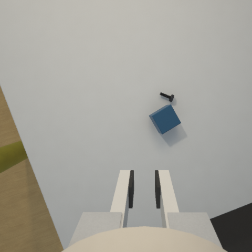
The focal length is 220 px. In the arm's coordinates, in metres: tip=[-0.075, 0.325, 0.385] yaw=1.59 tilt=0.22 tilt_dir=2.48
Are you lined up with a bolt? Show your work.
Bolt: at (168, 96)
Going straight down, the gripper lands at: (122, 133)
Error right in the image ≈ 0.086 m
Error up in the image ≈ 0.068 m
Image right, in the arm's axes = (cos(yaw), sin(yaw)) = (cos(1.59), sin(1.59)) = (-0.019, 1.000)
Image up, in the arm's axes = (-sin(yaw), cos(yaw)) = (-1.000, -0.019)
Move = error right × image right + error up × image up = 0.086 × (-0.019, 1.000) + 0.068 × (-1.000, -0.019) = (-0.070, 0.085) m
Target = tip + move = (-0.075, 0.325) + (-0.070, 0.085) = (-0.145, 0.410) m
Length of the move = √((-0.070)² + 0.085²) = 0.110 m
Lined up (within 0.02 m)? 0.110 ≥ 0.02, so no
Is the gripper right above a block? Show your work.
Block: at (164, 119)
Going straight down, the gripper lands at: (122, 133)
Error right in the image ≈ 0.075 m
Error up in the image ≈ 0.027 m
Image right, in the arm's axes = (cos(yaw), sin(yaw)) = (cos(1.59), sin(1.59)) = (-0.019, 1.000)
Image up, in the arm's axes = (-sin(yaw), cos(yaw)) = (-1.000, -0.019)
Move = error right × image right + error up × image up = 0.075 × (-0.019, 1.000) + 0.027 × (-1.000, -0.019) = (-0.028, 0.074) m
Target = tip + move = (-0.075, 0.325) + (-0.028, 0.074) = (-0.103, 0.399) m
Length of the move = √((-0.028)² + 0.074²) = 0.079 m
Lined up (within 0.02 m)? 0.079 ≥ 0.02, so no
